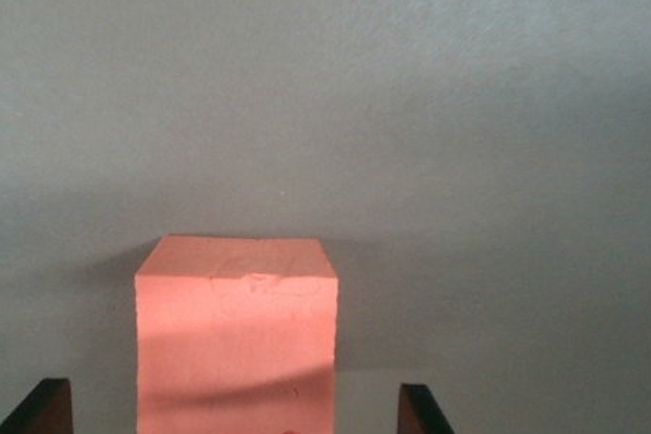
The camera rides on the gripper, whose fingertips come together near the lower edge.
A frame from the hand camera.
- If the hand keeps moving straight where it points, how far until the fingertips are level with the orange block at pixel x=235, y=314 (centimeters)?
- 0.9 cm
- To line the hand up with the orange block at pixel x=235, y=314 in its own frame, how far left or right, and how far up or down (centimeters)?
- left by 0.1 cm, up by 2.8 cm
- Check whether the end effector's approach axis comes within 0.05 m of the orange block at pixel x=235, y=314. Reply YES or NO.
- YES
